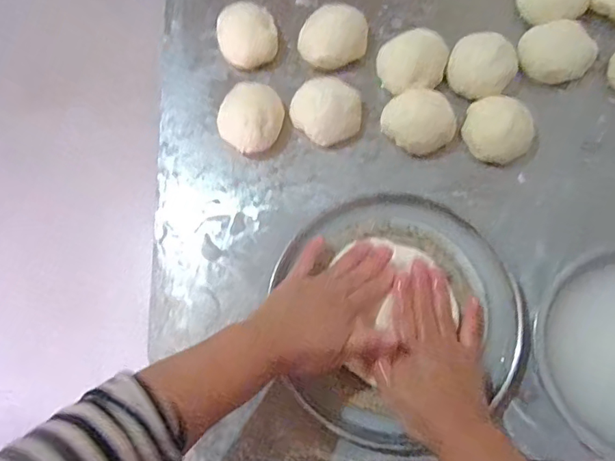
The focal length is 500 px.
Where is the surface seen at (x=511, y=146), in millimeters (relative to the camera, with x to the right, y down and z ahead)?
(210, -87, 521)

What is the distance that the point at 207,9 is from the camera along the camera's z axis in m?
0.589

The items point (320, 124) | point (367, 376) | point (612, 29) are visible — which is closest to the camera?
point (367, 376)

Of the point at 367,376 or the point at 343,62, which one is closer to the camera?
the point at 367,376

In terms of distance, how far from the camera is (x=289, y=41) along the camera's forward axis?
1.891 feet

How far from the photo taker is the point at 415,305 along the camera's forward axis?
1.544 ft

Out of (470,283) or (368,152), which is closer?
(470,283)

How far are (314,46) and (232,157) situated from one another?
153 mm

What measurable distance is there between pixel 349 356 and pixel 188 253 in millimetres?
202

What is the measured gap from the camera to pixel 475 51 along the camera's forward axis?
536 millimetres

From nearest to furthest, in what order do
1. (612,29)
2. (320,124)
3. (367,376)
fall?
1. (367,376)
2. (320,124)
3. (612,29)

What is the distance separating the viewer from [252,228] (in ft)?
1.714

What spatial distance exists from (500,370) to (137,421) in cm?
33.6

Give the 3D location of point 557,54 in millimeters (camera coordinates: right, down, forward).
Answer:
(266, -188, 543)

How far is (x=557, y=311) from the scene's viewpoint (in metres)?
0.474

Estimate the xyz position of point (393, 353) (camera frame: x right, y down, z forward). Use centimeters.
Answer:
(7.9, 11.4, 45.8)

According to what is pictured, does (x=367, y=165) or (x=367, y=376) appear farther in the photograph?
(x=367, y=165)

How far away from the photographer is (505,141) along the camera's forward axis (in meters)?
0.516

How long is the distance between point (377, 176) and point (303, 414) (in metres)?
0.261

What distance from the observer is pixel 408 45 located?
1.773 feet

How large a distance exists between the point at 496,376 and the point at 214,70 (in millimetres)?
439

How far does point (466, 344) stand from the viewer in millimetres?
459

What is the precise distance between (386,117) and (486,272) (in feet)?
0.633
